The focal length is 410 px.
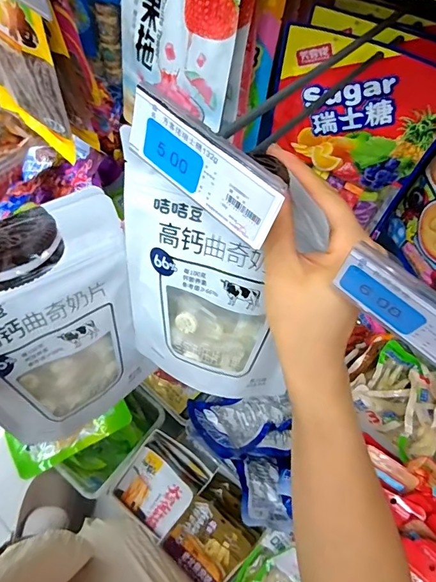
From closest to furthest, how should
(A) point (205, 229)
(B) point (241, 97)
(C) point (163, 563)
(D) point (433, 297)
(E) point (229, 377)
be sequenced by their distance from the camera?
(D) point (433, 297), (A) point (205, 229), (E) point (229, 377), (B) point (241, 97), (C) point (163, 563)

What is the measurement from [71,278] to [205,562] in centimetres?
50.6

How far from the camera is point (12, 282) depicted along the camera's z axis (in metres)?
0.299

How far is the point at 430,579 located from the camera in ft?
1.499

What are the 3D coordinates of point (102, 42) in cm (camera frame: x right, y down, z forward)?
(-14.0, -30.1, 50.2)

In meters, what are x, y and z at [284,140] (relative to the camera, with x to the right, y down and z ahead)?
(0.074, -0.169, 0.465)

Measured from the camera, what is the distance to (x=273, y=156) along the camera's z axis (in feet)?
0.814

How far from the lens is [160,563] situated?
0.542 meters

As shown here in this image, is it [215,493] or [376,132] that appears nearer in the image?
[376,132]

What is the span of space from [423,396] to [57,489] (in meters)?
0.609

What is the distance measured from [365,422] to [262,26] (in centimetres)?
50.6

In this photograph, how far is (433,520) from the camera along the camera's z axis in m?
0.486

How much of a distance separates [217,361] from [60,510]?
0.515 meters

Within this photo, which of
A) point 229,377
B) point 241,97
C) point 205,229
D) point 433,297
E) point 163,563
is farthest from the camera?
point 163,563

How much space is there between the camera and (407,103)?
378 millimetres

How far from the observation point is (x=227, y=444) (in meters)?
0.492

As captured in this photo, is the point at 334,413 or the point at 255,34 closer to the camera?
the point at 334,413

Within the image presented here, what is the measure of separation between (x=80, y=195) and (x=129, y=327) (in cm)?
14.1

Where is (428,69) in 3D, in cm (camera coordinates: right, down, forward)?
(18.0, -18.9, 35.4)

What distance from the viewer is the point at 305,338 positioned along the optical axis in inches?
9.90

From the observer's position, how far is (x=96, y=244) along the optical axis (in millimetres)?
320

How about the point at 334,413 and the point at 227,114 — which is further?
the point at 227,114

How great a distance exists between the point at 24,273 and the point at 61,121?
279mm
